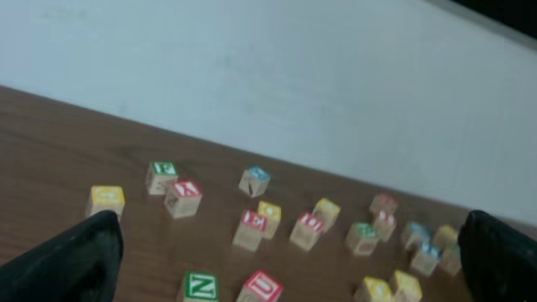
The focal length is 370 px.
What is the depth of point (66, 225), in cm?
36.4
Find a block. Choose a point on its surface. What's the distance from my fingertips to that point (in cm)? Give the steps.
Where the fingertips would meet: at (284, 233), depth ≈ 9.5 cm
Block: at (183, 198), depth ≈ 42.7 cm
Ahead = object depth - fingertip depth = 42.7 - 9.5 = 33.2 cm
Right of the fingertips ≈ -12.0 cm
Down from the fingertips ≈ 7.8 cm
Distance = √(ahead² + right² + down²) = √(33.2² + (-12.0)² + 7.8²) = 36.2 cm
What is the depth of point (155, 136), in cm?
59.3
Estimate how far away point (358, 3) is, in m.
0.614
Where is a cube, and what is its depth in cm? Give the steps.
Pixel: (252, 228)
Edges: (244, 247), (257, 214)
Span in the image = √((257 - 244)² + (247 - 214)²) = 35 px
True span ≈ 3.9 cm
Depth = focal length · true span / span in the image = 370 · 3.9 / 35 = 41.2 cm
